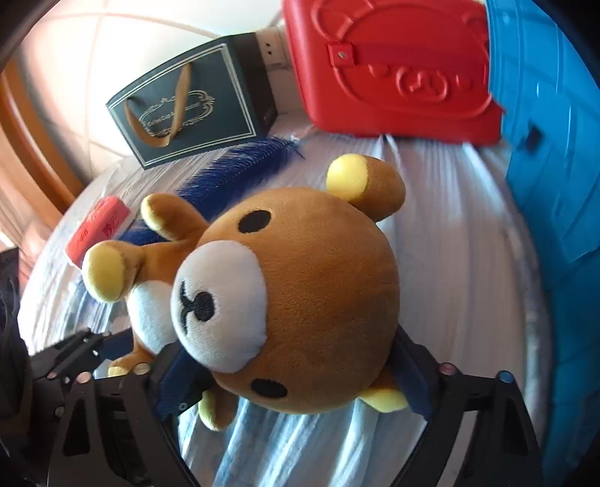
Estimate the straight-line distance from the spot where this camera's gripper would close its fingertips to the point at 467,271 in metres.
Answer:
0.129

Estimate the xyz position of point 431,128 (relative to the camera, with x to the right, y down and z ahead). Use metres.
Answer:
(0.159, -0.150, 0.210)

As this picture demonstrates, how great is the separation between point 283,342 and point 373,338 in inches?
1.22

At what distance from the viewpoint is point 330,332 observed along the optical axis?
0.068m

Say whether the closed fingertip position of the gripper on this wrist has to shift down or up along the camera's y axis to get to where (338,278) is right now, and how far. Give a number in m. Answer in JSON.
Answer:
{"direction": "up", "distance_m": 0.030}

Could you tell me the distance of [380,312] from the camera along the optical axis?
0.073m

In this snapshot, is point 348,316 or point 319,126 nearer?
point 348,316

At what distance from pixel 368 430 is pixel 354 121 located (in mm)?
290

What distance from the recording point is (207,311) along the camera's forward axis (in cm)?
6.6

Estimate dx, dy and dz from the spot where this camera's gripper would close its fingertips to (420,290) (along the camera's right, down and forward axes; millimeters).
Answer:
(84, -13, 12)

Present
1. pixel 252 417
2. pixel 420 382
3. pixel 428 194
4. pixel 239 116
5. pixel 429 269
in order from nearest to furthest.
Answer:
pixel 420 382 < pixel 252 417 < pixel 429 269 < pixel 428 194 < pixel 239 116

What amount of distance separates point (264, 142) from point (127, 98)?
259 millimetres

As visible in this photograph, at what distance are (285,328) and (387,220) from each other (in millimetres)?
144

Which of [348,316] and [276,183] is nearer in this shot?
[348,316]

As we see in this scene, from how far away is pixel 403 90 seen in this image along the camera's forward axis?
18.3cm

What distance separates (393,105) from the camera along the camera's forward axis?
0.202 m

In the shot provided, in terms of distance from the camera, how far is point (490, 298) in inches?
4.84

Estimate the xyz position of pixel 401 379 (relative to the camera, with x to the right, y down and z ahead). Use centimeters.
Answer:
(4.2, 4.9, 7.6)

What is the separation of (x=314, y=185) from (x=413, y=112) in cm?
14.9

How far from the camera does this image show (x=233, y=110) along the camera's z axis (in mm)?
271

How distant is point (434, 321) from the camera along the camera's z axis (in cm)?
12.7

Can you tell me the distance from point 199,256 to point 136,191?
1.150 feet

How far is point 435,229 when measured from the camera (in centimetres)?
16.5

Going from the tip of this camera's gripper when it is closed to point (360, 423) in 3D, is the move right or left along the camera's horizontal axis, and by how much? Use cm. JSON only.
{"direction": "right", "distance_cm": 3.5}

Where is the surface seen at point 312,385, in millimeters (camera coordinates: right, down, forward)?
(5, 43, 68)

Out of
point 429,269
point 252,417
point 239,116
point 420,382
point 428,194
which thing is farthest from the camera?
point 239,116

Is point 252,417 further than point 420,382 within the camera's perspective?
Yes
